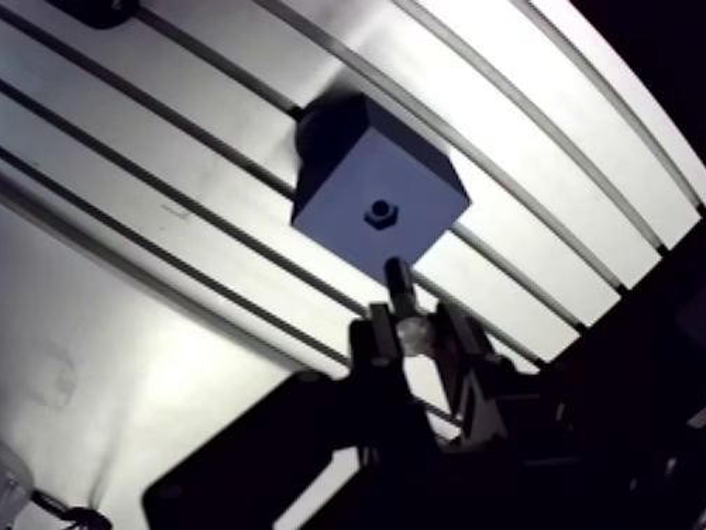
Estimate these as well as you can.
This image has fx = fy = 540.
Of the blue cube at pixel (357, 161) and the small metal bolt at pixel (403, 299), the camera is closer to the small metal bolt.
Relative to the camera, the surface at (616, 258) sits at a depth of forty-one centimetres.
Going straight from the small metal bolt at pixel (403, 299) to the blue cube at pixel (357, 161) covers twelve centimetres.
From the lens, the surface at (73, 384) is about forty-five centimetres away.
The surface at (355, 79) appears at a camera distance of thirty-three centimetres.
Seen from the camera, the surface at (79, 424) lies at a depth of forty-eight centimetres.
